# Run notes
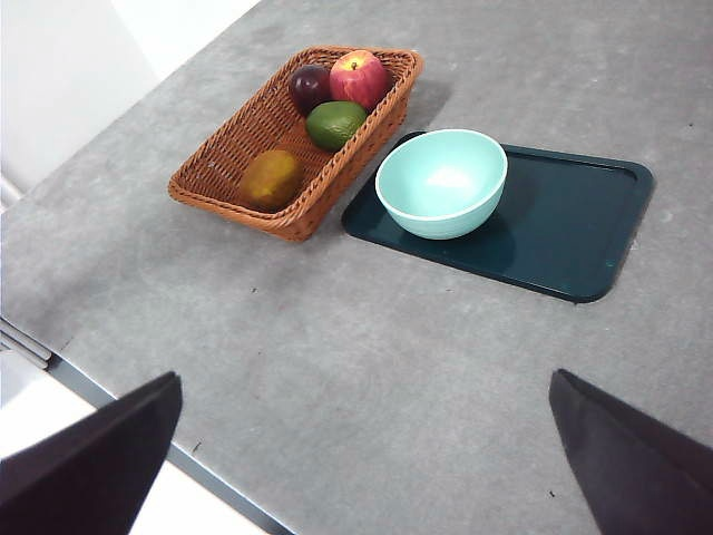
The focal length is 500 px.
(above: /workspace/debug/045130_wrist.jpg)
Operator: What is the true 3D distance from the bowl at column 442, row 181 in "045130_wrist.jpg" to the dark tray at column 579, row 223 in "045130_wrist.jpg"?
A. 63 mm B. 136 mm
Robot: B. 136 mm
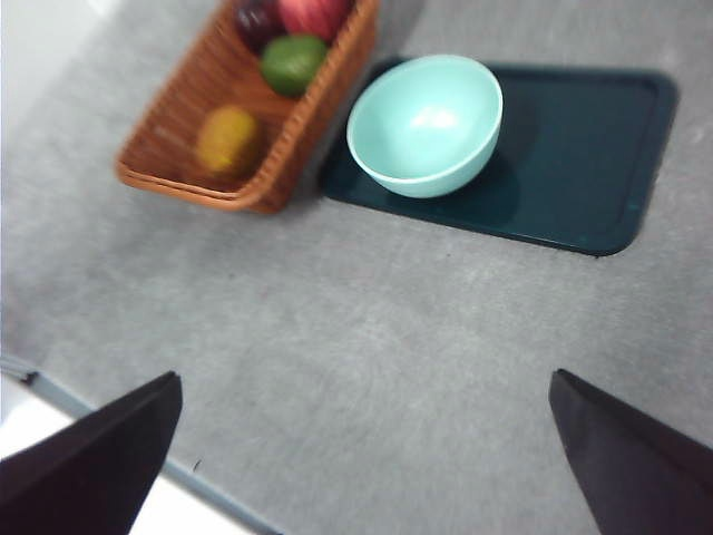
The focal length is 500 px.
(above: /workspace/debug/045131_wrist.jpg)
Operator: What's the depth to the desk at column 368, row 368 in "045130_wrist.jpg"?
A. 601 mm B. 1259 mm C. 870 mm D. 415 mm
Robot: D. 415 mm
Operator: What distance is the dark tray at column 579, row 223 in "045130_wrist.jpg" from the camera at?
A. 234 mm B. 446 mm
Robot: B. 446 mm
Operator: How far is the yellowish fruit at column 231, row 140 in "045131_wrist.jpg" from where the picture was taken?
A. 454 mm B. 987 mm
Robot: A. 454 mm
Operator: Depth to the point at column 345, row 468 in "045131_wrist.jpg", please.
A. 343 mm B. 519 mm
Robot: A. 343 mm
